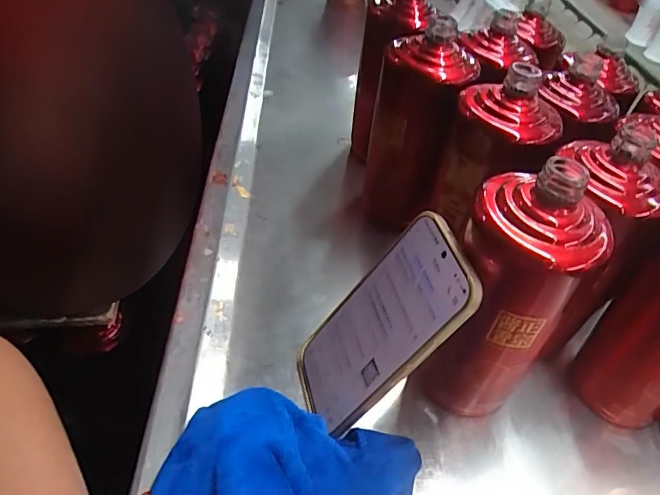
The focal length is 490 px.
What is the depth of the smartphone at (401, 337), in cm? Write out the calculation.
Opposite edges: (306, 407), (461, 251)
Real size across the view ~ 14.4 cm
Size in pixels = sqrt((461 - 306)**2 + (407 - 251)**2) = 220 px
Depth = focal length * real size / size in pixels = 490 * 14.4 / 220 = 32.1 cm
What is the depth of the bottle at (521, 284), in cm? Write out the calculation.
Opposite edges: (585, 167), (423, 394)
Real size across the view ~ 18.4 cm
Size in pixels = sqrt((585 - 423)**2 + (394 - 167)**2) = 279 px
Depth = focal length * real size / size in pixels = 490 * 18.4 / 279 = 32.3 cm
